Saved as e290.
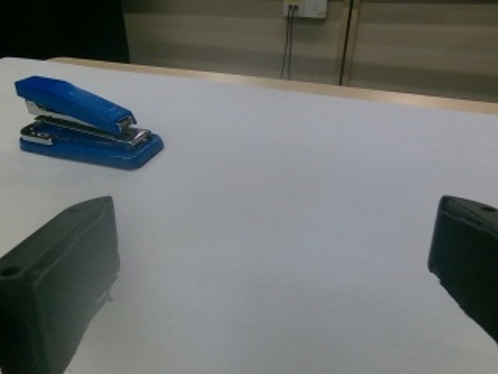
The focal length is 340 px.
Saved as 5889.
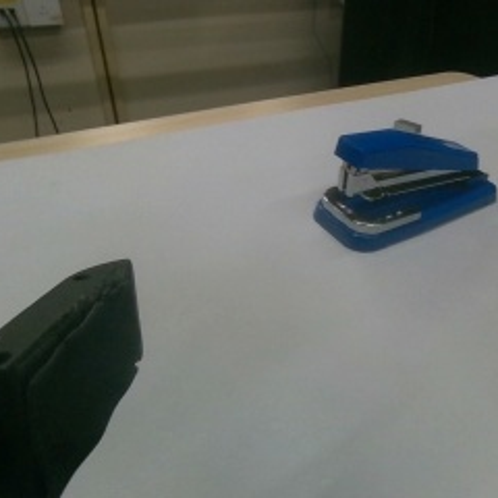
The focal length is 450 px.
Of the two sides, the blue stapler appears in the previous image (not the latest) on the left.
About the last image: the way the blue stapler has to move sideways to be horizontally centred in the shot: left.
